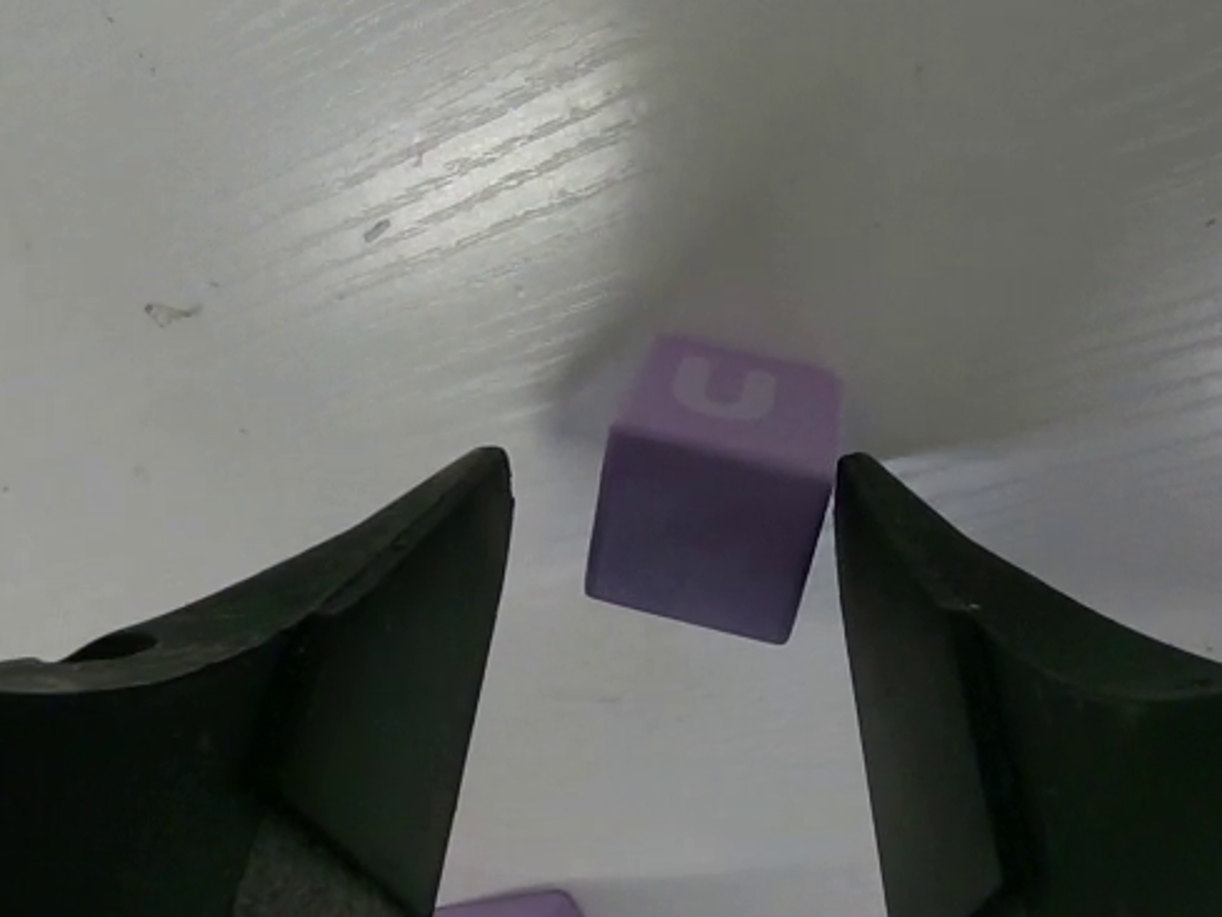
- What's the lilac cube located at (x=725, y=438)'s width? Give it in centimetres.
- Somewhere near 2.9cm.
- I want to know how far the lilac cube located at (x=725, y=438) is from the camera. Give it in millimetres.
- I'd say 127mm.
